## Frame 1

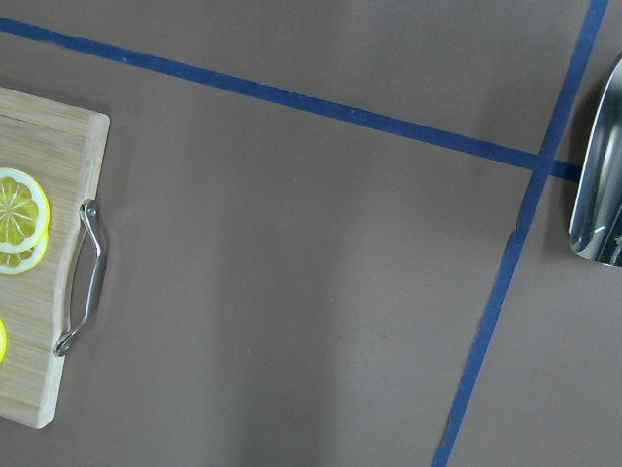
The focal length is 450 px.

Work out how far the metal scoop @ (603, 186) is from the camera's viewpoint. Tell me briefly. Estimated at 26.3 cm.
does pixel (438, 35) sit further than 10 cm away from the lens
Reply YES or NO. YES
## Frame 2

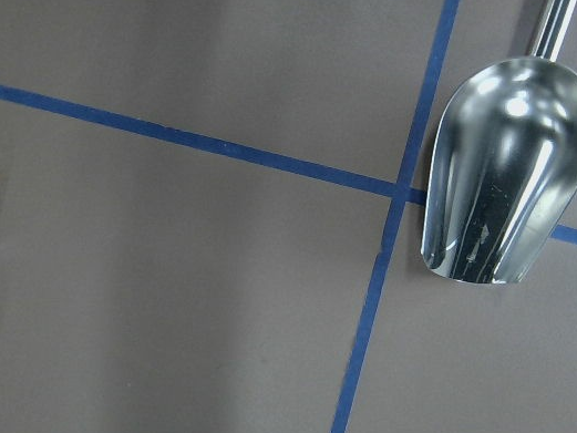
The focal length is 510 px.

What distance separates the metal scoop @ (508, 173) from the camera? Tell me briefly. That's 32.4 cm.
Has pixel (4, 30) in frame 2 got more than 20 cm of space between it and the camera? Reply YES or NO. YES
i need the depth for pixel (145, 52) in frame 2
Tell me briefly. Somewhere near 35.2 cm.
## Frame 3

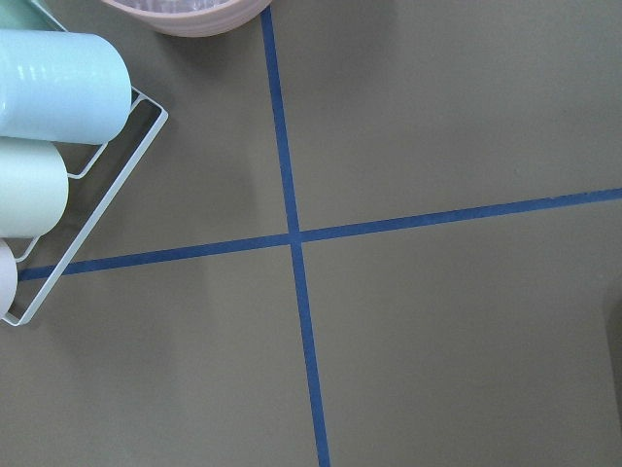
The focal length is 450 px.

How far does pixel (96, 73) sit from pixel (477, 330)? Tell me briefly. Roughly 36.3 cm.
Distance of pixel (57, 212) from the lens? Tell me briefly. 31.0 cm from the camera.
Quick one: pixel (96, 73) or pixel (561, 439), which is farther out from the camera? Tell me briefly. Pixel (561, 439) is further.
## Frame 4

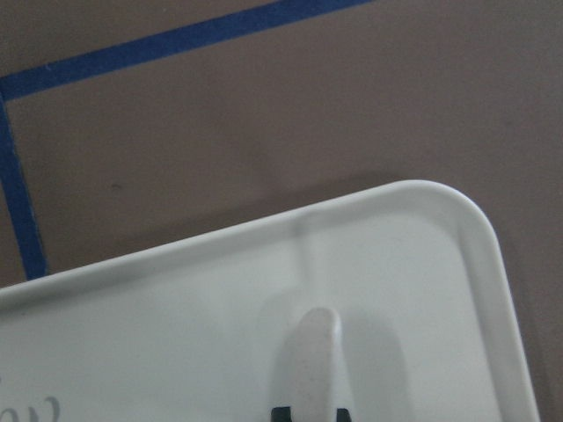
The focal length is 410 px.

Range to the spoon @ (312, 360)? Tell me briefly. The depth is 15.7 cm.
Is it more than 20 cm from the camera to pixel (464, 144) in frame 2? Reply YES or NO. YES
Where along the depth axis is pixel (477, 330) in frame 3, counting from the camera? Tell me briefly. Somewhere near 40.5 cm.
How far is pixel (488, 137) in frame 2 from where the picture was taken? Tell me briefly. Pixel (488, 137) in frame 2 sits about 32.2 cm away.
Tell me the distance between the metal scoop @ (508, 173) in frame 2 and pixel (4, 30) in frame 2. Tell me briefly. Approximately 35.0 cm.
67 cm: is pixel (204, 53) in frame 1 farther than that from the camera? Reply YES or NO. NO
